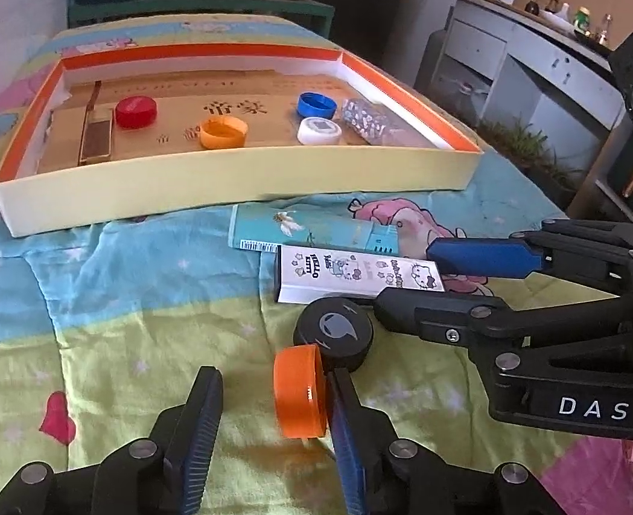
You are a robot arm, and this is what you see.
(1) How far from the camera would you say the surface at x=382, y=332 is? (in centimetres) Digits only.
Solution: 15.3
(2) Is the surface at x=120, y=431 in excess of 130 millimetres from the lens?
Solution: no
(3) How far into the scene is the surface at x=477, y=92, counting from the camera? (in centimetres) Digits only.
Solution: 141.6
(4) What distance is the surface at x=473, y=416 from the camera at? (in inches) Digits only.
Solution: 5.3
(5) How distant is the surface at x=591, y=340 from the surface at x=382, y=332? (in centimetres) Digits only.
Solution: 8.8
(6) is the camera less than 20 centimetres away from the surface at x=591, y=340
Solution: yes
